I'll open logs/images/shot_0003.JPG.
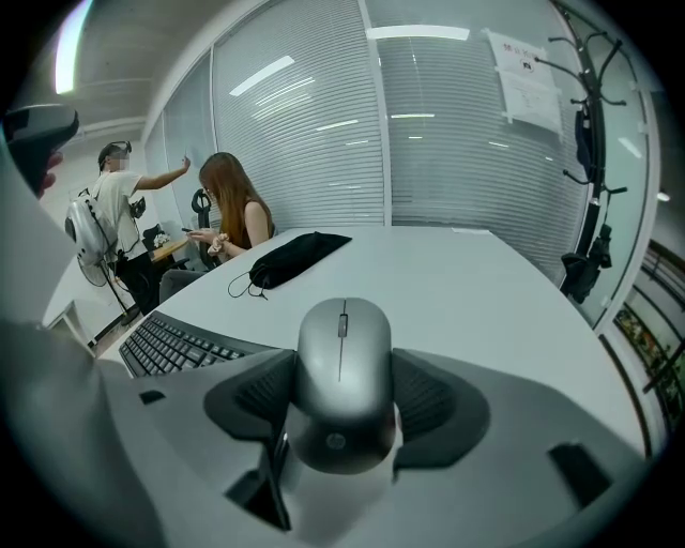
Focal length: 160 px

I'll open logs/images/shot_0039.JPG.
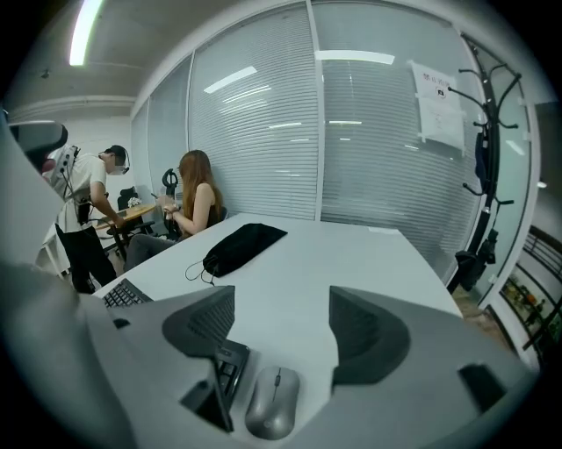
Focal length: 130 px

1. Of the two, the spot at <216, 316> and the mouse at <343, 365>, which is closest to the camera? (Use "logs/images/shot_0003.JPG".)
mouse at <343, 365>
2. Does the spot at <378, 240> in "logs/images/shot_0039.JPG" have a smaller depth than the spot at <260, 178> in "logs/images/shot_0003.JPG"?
yes
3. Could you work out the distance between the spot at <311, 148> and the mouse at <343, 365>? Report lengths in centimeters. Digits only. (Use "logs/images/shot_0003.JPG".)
84.3
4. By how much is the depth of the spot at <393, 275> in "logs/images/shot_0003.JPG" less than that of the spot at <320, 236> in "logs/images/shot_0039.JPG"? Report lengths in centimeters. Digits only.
21.5
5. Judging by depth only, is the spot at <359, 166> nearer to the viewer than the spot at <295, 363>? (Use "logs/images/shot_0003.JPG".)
no
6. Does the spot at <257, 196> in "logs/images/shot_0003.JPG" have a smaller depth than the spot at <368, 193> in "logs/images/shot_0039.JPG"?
no
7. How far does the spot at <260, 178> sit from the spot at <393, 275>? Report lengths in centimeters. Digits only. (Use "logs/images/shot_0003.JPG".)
91.3
